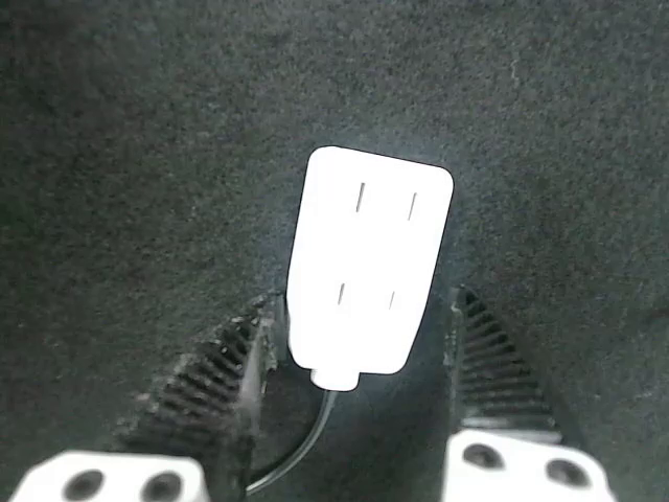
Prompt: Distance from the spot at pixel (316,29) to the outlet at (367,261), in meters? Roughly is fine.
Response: I get 0.06 m.

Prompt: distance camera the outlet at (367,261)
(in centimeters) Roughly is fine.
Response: 11 cm.

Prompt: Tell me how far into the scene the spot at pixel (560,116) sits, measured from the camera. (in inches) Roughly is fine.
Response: It's roughly 5 in from the lens.

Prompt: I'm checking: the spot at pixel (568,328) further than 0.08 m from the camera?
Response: yes

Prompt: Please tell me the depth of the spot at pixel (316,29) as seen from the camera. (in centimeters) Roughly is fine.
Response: Around 11 cm.

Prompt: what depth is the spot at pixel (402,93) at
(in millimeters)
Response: Close to 117 mm.

